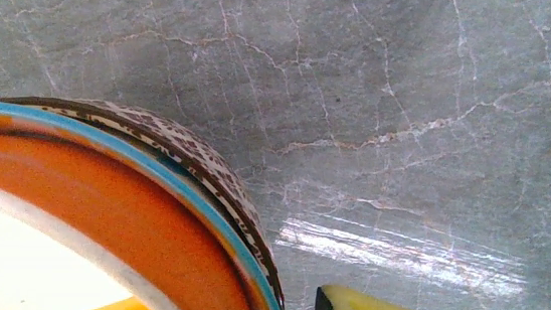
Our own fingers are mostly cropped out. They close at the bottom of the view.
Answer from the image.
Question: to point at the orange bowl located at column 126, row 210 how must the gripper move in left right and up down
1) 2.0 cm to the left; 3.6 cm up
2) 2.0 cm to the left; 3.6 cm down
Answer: 1) 2.0 cm to the left; 3.6 cm up

